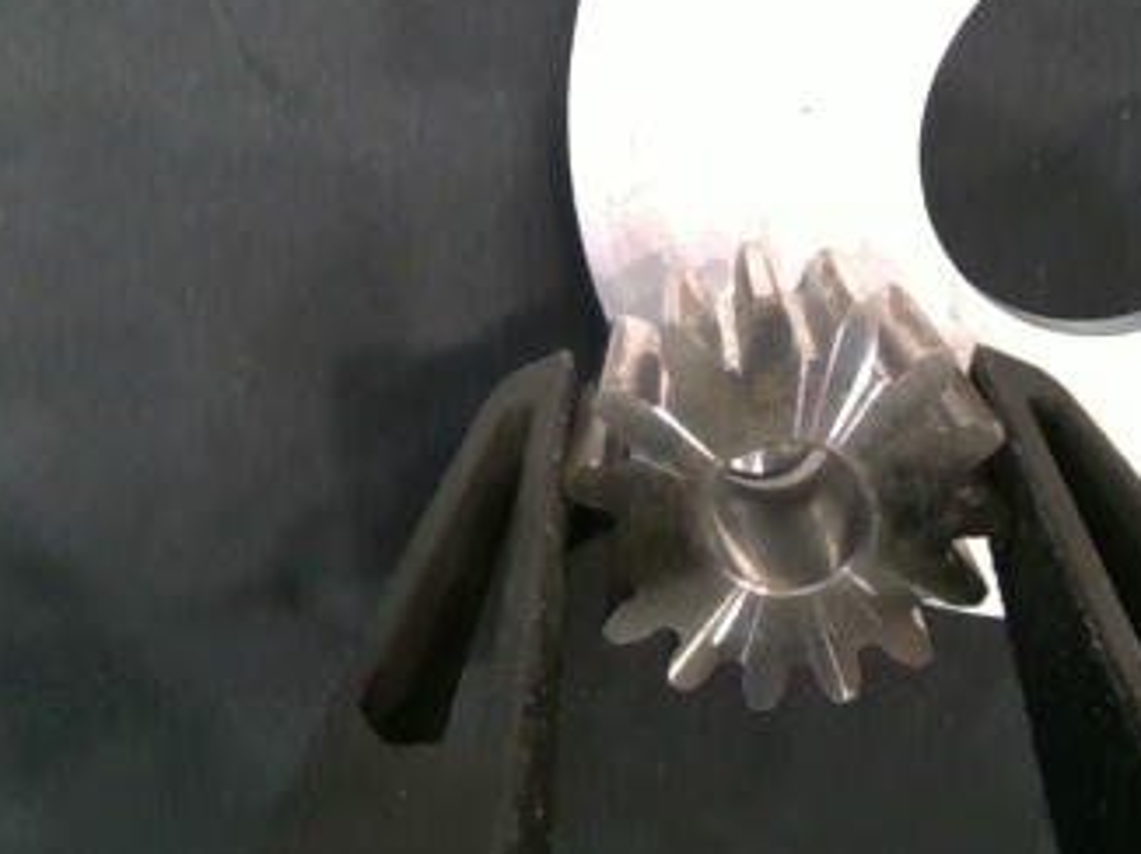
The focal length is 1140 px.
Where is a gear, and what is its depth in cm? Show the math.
Location: (792, 428)
Endpoints: (755, 704), (805, 266)
Size in the image = sqrt((805 - 755)**2 + (704 - 266)**2) = 441 px
Real size ~ 4.4 cm
Depth = focal length * real size / size in the image = 1140 * 4.4 / 441 = 11.4 cm
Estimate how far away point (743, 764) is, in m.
0.183
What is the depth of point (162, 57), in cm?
14.3
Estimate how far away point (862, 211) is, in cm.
14.1
